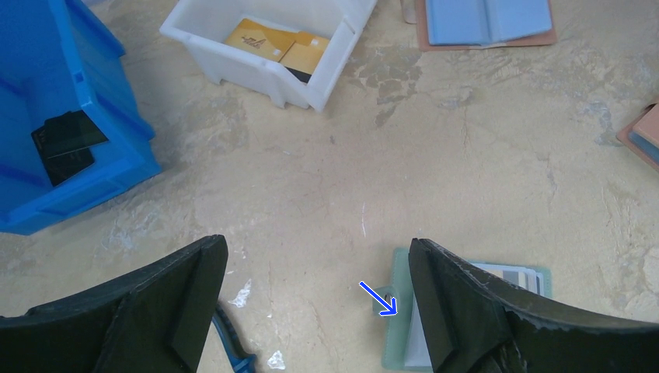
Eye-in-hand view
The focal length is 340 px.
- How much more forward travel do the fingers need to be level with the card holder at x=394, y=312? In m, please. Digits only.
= 0.033
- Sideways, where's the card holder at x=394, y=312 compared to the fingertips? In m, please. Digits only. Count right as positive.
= 0.060
